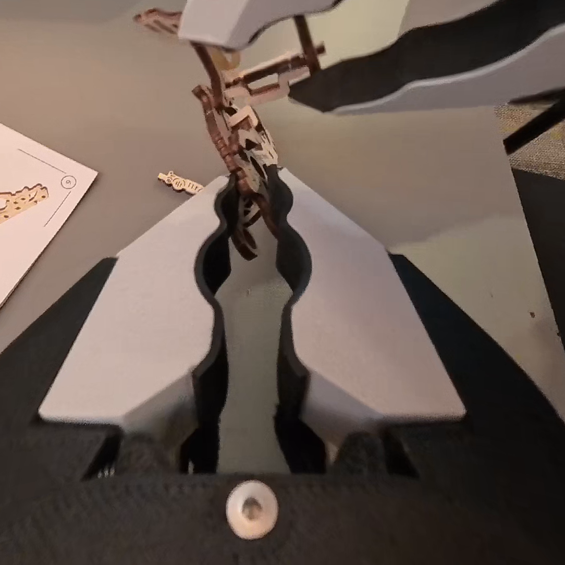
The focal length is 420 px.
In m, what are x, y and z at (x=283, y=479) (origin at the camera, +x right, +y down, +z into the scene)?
(0.000, 0.023, 0.057)

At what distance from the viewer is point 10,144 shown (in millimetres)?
170

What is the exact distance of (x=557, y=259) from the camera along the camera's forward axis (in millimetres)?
267

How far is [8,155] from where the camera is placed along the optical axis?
6.63 inches

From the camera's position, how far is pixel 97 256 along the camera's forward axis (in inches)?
6.77

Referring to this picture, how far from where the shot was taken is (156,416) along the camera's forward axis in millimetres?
68

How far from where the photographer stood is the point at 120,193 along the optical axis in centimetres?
18.0

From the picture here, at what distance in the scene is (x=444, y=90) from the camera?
9.9 centimetres

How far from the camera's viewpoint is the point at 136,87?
7.61 inches

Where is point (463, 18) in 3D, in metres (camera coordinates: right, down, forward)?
(0.043, -0.064, 0.095)

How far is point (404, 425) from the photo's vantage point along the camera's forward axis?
0.223ft

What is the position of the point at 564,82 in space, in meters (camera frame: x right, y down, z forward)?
(0.063, -0.046, 0.092)

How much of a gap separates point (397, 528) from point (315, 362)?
0.086ft
